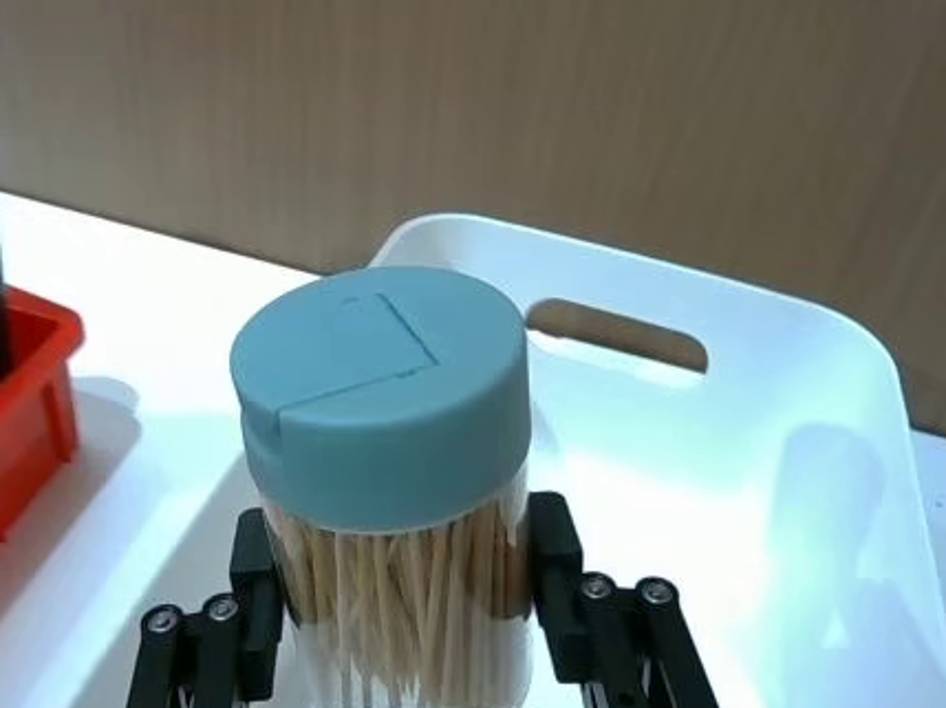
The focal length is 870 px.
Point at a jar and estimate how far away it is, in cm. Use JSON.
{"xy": [380, 380], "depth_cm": 12.4}
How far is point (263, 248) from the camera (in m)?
0.528
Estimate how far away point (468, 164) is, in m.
0.452
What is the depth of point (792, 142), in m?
0.389
